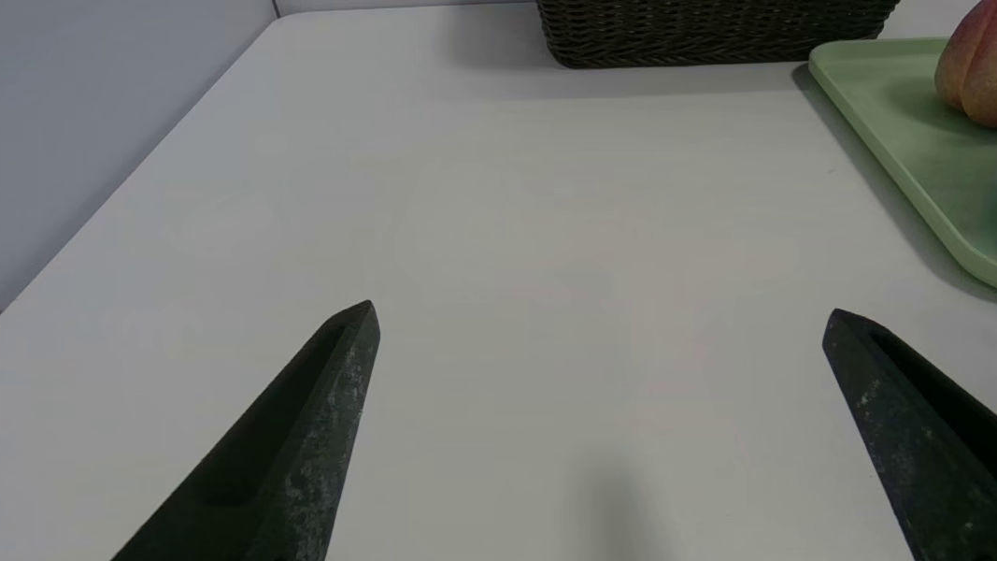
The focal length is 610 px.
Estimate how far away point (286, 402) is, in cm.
9.0
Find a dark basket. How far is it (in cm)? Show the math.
Location: (605, 34)
Opposite edges: (546, 34), (877, 34)
Apparent size = 877 − 546 = 331 px
True size ≈ 23.4 cm
Depth = focal length × true size ÷ apparent size = 610 × 23.4 ÷ 331 = 43.1 cm
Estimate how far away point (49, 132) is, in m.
0.302
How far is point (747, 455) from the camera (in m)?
0.199
